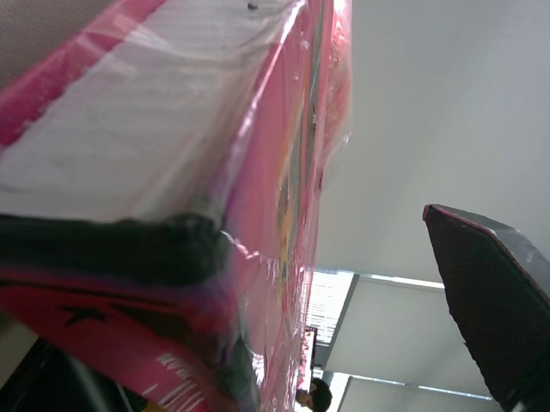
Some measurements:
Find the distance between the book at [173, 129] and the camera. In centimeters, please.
5.9

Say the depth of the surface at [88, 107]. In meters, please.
0.061

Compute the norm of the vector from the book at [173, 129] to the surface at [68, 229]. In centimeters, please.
2.4

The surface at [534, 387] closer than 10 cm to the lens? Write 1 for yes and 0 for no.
1

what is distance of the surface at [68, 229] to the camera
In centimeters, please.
4.5

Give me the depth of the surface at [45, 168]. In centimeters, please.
5.2

